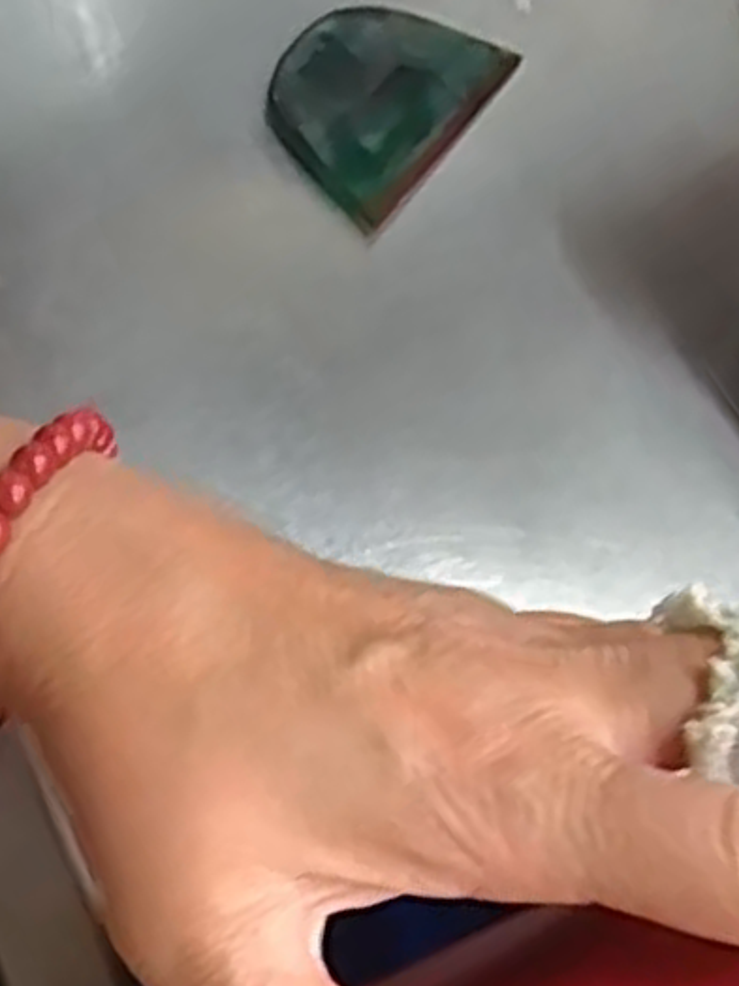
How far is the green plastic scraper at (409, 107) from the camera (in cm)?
39.7
